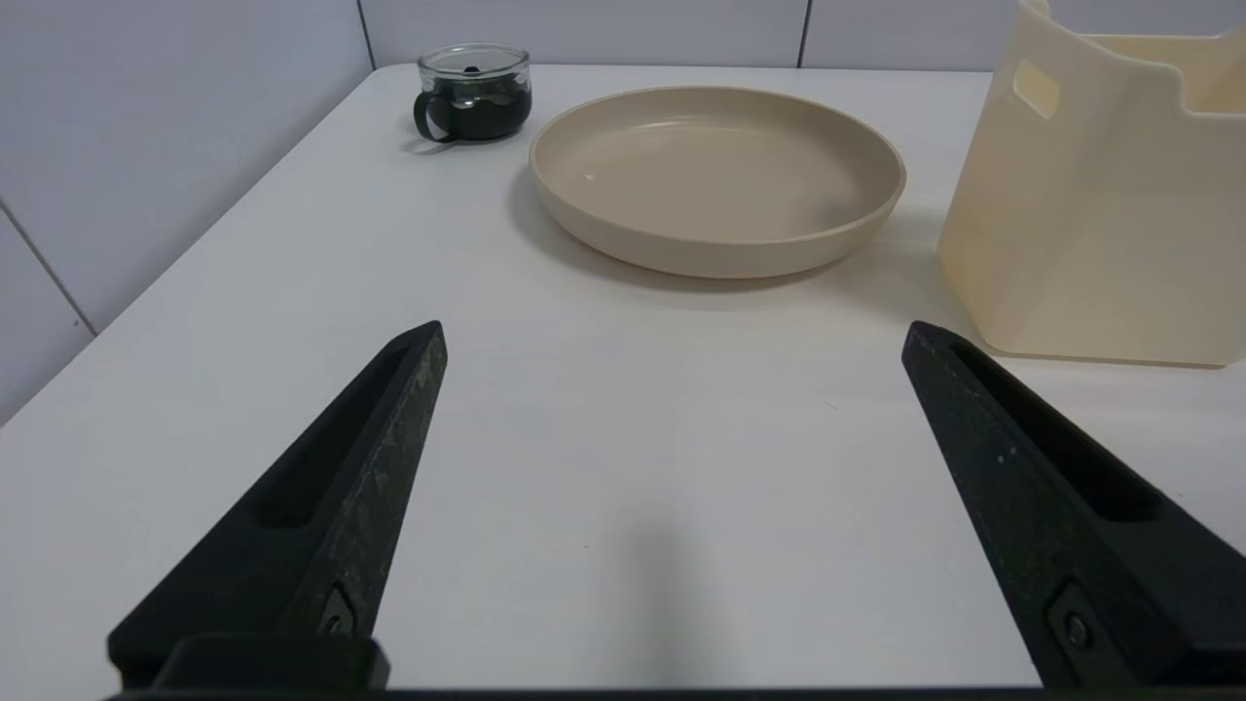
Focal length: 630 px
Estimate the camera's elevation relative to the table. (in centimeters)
17.7

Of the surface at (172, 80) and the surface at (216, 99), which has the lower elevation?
surface at (216, 99)

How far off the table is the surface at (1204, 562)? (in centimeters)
11.5

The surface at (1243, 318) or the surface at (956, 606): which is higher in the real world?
surface at (1243, 318)

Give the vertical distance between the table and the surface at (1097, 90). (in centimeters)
11.0

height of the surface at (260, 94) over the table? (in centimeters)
3.7

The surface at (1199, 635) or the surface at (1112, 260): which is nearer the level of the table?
surface at (1112, 260)

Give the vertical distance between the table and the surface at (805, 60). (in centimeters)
0.0

